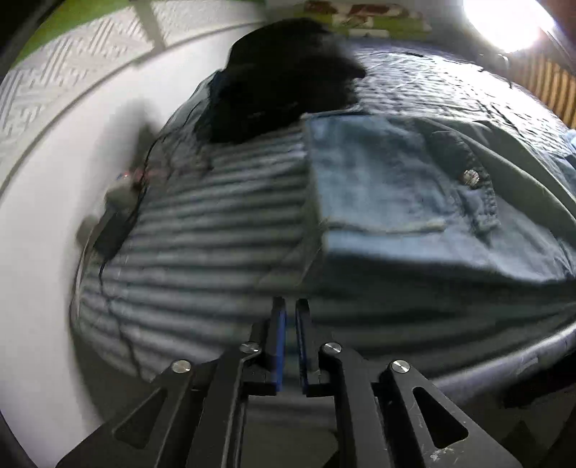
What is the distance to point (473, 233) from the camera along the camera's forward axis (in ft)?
0.42

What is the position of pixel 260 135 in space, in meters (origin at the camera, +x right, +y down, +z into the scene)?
(-0.040, -0.158, 0.292)

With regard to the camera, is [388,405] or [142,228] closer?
[388,405]

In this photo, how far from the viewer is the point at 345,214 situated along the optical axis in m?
0.15

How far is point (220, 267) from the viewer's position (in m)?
0.19

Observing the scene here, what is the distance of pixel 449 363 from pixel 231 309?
0.17 metres

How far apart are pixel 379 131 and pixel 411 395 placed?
223 mm

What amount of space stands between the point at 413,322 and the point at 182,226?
24.1cm

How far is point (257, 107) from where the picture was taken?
25.6 cm

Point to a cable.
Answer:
[118,223]

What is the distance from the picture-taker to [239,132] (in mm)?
281

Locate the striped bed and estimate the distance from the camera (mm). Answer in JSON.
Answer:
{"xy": [216, 230], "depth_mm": 215}

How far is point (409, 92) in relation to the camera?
12.55 inches

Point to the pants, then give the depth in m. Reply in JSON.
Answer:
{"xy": [388, 180], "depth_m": 0.166}

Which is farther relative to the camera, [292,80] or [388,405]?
[292,80]

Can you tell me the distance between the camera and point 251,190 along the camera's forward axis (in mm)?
235

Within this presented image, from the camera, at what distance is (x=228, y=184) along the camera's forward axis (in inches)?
9.81

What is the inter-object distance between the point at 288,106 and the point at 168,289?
272mm

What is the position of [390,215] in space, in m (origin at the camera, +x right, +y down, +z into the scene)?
(0.072, -0.021, 0.145)

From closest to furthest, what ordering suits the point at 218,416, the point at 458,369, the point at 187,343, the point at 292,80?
1. the point at 218,416
2. the point at 458,369
3. the point at 187,343
4. the point at 292,80
